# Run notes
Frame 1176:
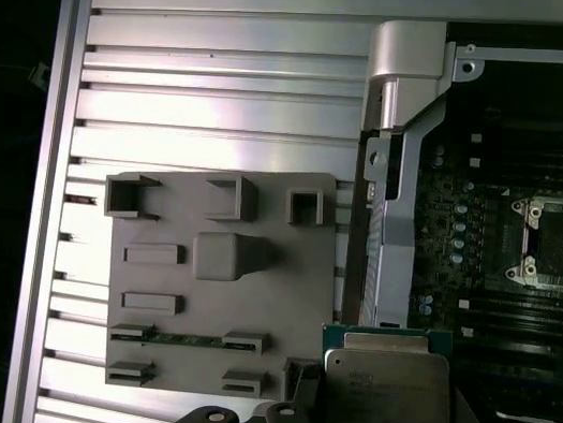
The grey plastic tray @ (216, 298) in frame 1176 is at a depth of 388 millimeters.
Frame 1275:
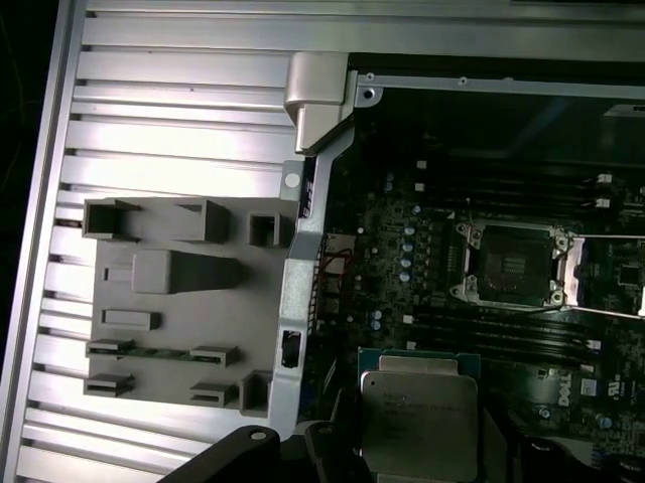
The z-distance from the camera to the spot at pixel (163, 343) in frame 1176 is 378 millimeters.
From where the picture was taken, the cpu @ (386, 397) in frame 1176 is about 135 millimeters away.
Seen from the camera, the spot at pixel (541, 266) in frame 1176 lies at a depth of 338 millimeters.
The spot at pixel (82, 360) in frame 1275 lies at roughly 415 millimeters from the camera.
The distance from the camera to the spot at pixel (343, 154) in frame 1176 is 387 millimeters.
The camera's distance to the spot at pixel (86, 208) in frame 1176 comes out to 425 millimeters.
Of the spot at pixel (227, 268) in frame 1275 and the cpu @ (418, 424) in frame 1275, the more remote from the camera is the spot at pixel (227, 268) in frame 1275.
